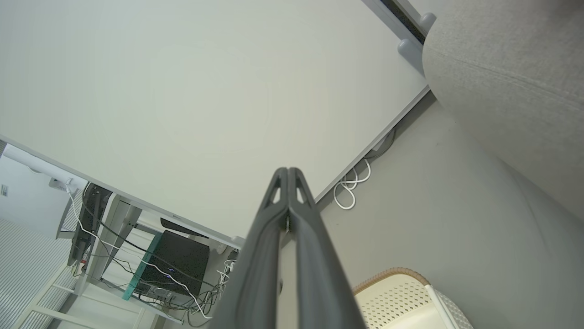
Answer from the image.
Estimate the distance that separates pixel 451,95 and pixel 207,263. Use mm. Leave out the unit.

2294

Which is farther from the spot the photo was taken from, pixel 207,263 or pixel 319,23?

pixel 207,263

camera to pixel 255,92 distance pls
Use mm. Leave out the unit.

657

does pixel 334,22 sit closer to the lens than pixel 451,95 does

No.

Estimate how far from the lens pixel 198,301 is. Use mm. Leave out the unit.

1649

